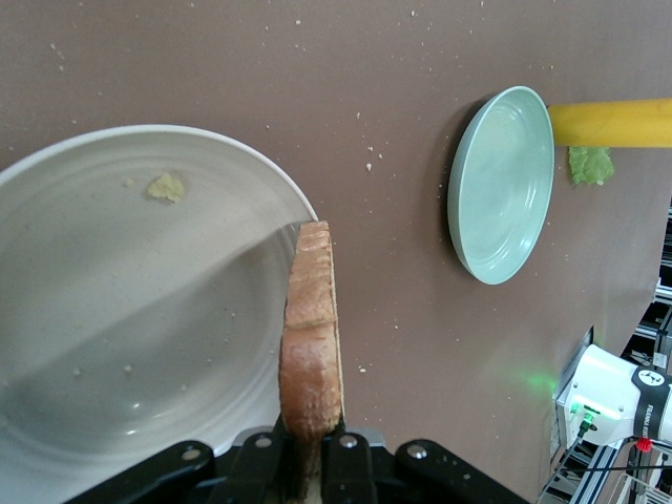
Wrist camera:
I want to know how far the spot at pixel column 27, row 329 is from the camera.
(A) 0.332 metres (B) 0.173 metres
B
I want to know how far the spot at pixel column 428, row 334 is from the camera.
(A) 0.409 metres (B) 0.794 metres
A
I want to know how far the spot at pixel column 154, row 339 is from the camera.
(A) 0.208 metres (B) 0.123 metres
A
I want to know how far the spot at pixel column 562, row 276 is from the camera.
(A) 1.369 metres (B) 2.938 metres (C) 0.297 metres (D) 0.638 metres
D
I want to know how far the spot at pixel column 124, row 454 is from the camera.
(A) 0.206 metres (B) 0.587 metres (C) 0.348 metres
A
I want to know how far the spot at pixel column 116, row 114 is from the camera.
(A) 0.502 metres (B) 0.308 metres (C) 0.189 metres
C
